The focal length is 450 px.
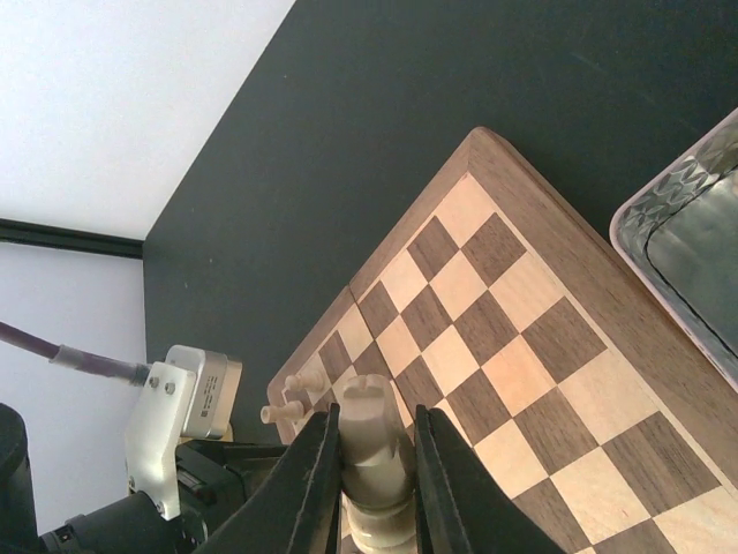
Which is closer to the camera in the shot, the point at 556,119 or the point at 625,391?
the point at 625,391

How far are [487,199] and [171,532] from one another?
23.2 cm

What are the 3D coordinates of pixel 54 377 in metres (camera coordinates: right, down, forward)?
(-0.498, 0.160, 0.717)

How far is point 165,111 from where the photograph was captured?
2.113 feet

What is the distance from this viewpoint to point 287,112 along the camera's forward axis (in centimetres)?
48.4

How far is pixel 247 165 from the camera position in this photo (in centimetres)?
54.3

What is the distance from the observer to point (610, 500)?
189 mm

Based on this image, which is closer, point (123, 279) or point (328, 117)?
point (328, 117)

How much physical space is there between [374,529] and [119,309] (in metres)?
0.875

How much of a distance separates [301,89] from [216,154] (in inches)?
8.37

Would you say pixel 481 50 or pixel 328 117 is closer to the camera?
pixel 481 50

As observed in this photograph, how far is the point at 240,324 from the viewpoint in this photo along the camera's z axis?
0.509 metres

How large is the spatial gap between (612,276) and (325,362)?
0.212 m

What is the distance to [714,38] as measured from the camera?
0.659 feet

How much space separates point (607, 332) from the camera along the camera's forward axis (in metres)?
0.198

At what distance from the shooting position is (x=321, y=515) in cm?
6.3

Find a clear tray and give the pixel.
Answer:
(692, 219)

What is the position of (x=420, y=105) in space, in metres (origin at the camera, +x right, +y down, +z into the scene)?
(0.042, -0.129, 0.335)
